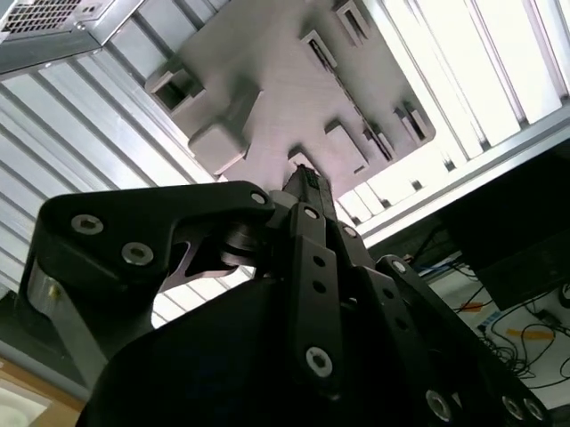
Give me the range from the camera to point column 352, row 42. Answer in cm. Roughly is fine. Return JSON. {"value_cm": 31}
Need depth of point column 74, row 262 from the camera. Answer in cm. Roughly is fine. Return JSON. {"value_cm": 7}
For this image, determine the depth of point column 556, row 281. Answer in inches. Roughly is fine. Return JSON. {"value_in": 40}
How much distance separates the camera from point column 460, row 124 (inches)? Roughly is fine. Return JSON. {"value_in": 14}
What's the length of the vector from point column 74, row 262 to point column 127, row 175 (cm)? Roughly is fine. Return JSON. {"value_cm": 36}
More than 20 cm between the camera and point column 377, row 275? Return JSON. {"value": false}
